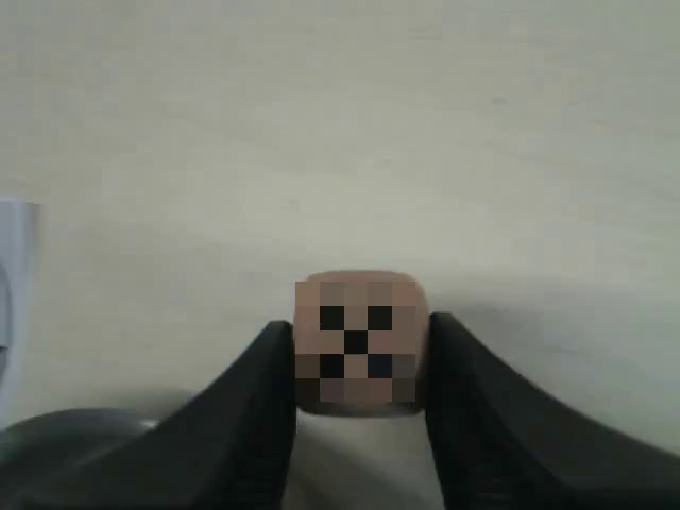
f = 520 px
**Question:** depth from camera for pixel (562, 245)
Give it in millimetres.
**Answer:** about 168 millimetres

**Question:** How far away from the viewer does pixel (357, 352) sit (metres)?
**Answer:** about 0.11 metres

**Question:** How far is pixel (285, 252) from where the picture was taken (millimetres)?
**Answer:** about 191 millimetres

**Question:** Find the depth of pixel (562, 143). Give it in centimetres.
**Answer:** about 17 centimetres

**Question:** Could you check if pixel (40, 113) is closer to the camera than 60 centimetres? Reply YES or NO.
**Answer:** YES

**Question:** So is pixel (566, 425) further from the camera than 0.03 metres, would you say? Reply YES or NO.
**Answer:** YES

